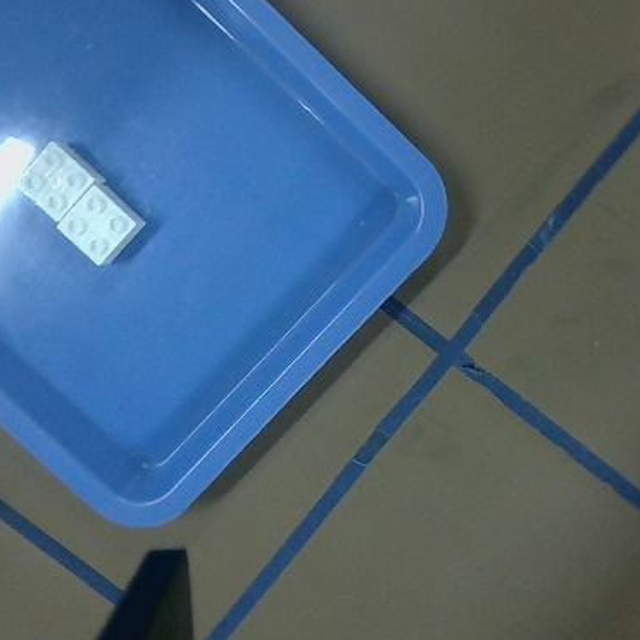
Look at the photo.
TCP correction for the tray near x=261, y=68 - 7.4 cm left / 14.0 cm up.
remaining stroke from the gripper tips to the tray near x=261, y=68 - 30.9 cm.
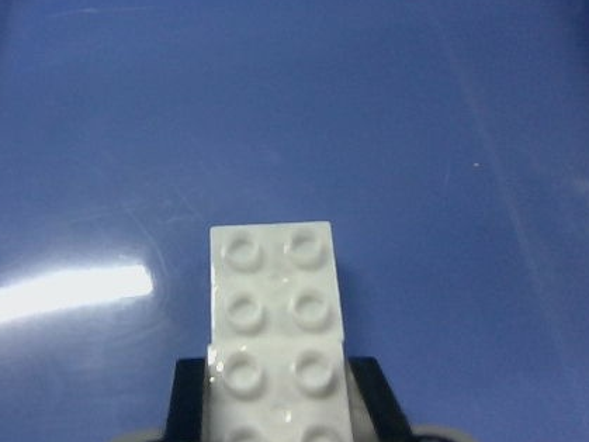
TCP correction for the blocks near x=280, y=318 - 0.1 cm right / 2.0 cm up.
